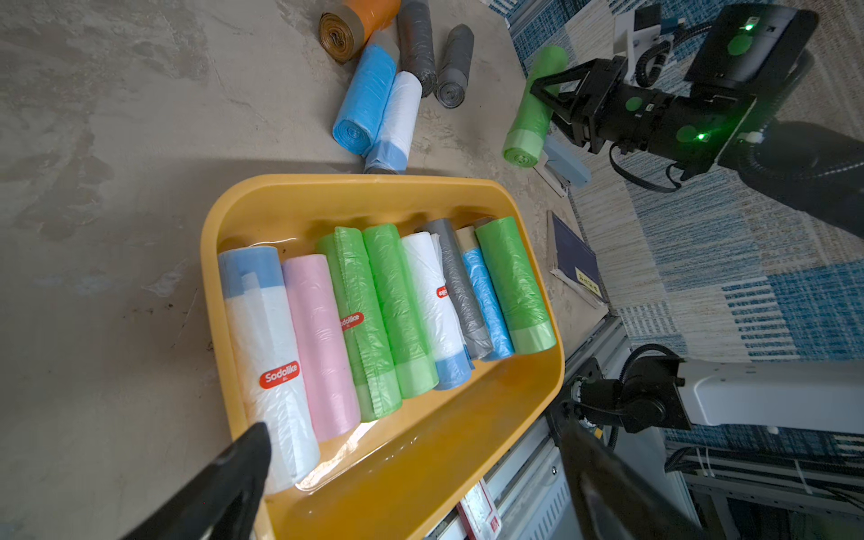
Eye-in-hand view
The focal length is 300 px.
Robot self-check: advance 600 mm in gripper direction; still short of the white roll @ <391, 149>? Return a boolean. False
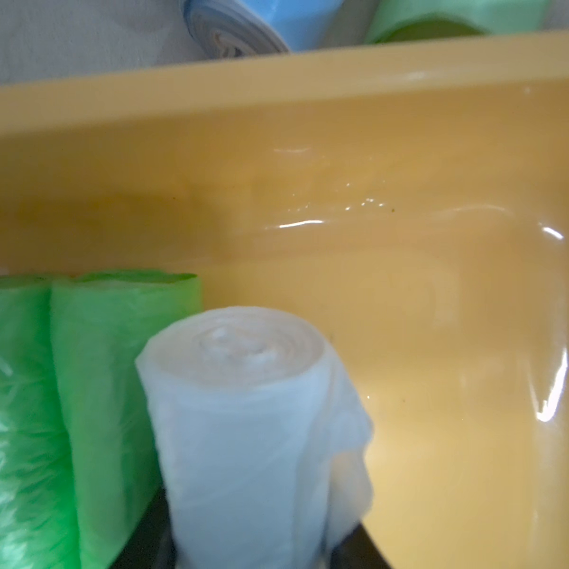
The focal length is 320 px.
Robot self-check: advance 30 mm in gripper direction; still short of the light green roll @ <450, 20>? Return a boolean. True
